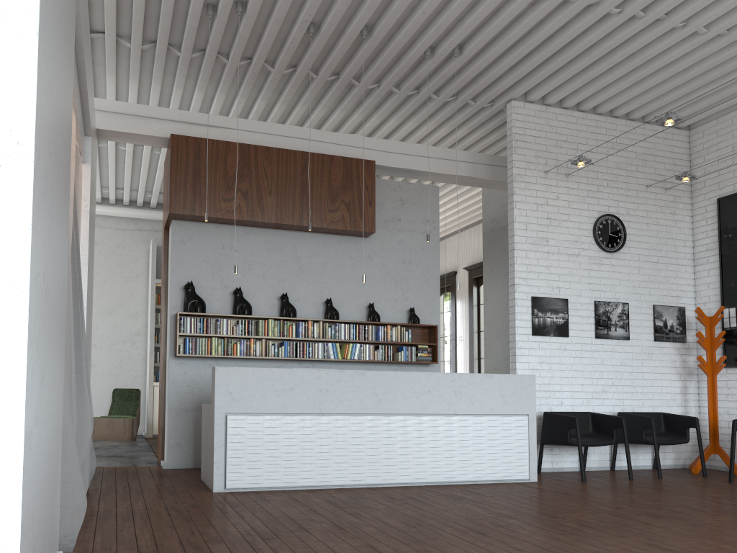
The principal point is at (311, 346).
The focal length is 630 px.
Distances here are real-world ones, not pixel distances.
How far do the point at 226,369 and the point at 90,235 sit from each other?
6.59 feet

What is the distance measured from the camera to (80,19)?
4.13 m

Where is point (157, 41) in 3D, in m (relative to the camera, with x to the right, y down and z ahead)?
(-1.60, -3.23, 6.69)

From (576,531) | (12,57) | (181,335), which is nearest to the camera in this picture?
(12,57)

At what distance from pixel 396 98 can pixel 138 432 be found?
801 cm

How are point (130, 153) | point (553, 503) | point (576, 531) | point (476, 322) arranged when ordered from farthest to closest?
point (476, 322) > point (130, 153) > point (553, 503) > point (576, 531)

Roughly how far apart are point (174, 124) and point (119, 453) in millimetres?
4565

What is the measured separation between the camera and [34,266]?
215 cm

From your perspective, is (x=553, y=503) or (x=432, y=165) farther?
(x=432, y=165)

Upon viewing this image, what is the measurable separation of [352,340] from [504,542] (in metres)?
4.12

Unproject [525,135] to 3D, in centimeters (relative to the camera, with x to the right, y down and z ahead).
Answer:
(267, -261, 778)

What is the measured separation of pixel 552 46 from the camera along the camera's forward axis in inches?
259

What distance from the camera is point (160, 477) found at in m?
6.61

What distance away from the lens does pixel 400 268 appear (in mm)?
8337

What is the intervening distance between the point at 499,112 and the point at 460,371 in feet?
22.4

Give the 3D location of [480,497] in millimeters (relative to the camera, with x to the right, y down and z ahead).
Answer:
(1505, 1355, 5648)

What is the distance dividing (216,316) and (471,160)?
4186 millimetres

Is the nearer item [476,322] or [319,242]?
[319,242]

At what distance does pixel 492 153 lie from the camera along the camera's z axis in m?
9.54

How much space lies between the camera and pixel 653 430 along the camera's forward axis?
7219 mm

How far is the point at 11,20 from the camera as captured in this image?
6.77 ft

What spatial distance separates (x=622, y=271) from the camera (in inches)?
319

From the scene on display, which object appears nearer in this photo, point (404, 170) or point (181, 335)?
point (181, 335)
